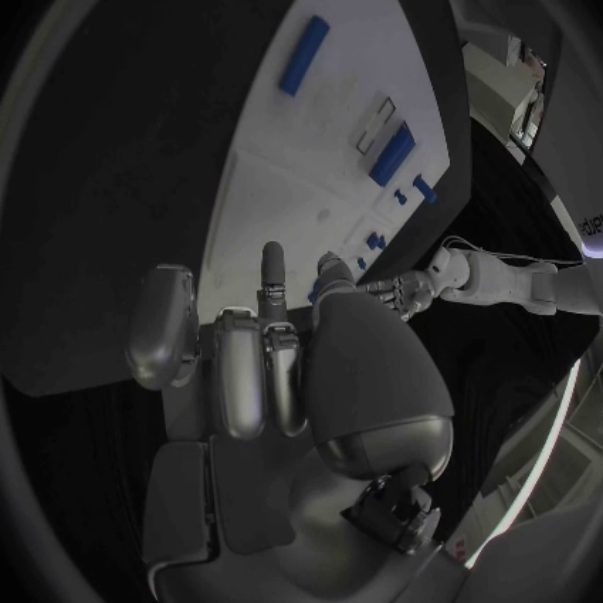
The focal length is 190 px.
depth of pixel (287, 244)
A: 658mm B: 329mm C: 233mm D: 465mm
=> C
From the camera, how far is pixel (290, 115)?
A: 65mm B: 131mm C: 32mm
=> B
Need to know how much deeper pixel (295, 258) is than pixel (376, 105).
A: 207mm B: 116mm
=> B
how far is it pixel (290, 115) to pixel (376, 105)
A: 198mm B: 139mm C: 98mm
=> C
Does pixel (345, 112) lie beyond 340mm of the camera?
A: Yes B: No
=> B
